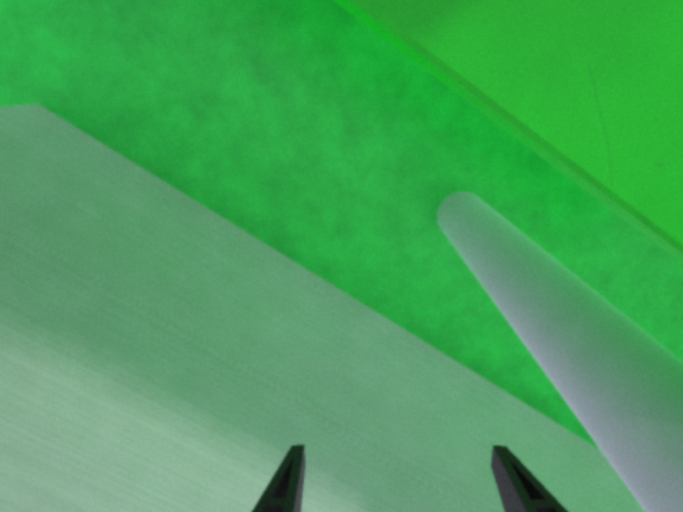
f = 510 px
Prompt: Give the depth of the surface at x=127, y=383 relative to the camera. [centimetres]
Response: ~46 centimetres

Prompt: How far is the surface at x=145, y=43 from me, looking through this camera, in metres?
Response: ~0.87 metres

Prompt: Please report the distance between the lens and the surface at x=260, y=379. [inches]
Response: ~23 inches

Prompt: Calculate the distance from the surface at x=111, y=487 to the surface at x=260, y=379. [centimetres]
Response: ~24 centimetres

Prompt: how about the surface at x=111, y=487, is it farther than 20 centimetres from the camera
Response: yes

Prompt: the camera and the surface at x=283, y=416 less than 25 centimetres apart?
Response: no

